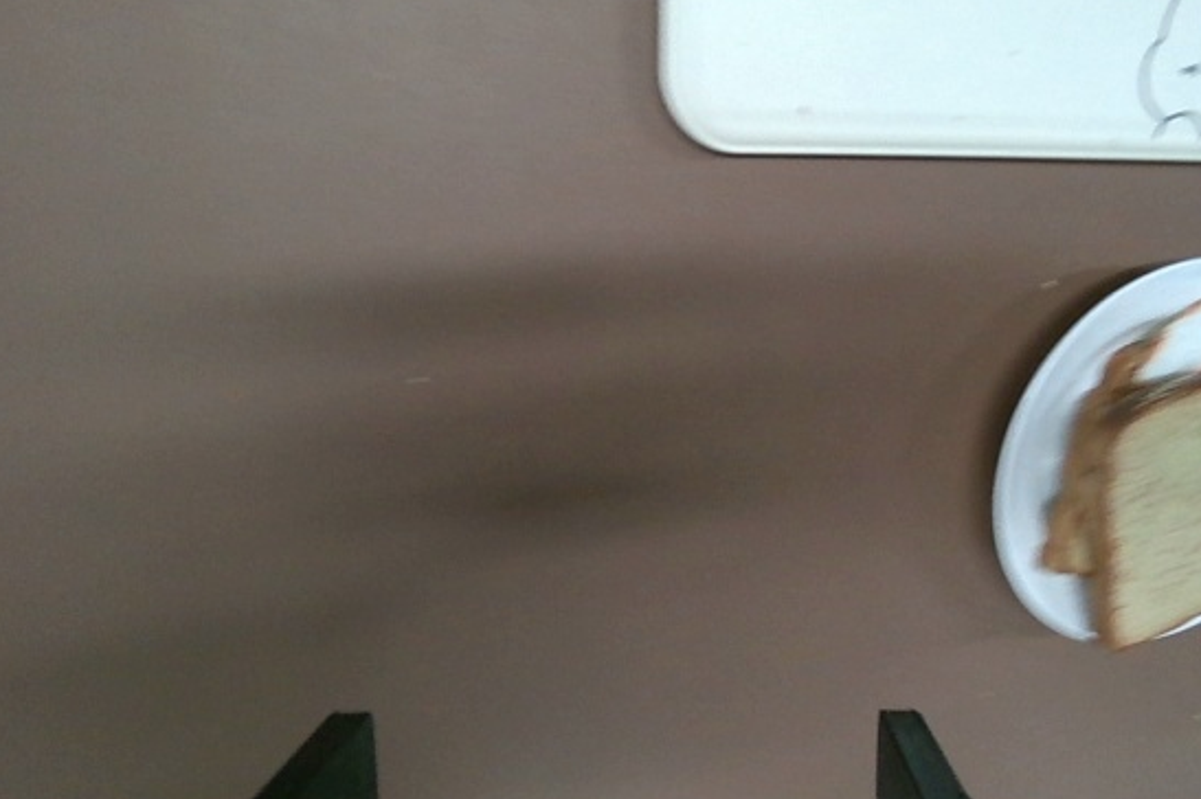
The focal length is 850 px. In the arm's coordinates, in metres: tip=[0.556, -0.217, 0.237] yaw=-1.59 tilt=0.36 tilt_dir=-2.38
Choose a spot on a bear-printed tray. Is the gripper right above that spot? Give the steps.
Bear-printed tray: pixel (1087, 14)
Where the gripper would land: (521, 375)
Error right in the picture: about 0.279 m
Error up in the picture: about 0.152 m
Picture right, in the arm's axes = (cos(yaw), sin(yaw)) = (cos(-1.59), sin(-1.59)) = (-0.019, -1.000)
Picture up, in the arm's axes = (-sin(yaw), cos(yaw)) = (1.000, -0.019)
Move = error right * picture right + error up * picture up = 0.279 * (-0.019, -1.000) + 0.152 * (1.000, -0.019) = (0.147, -0.282) m
Goal = tip + move = (0.556, -0.217) + (0.147, -0.282) = (0.703, -0.499) m
Distance to move = sqrt(0.147^2 + (-0.282)^2) = 0.318 m
Lined up (within 0.02 m)? 0.318 >= 0.02, so no
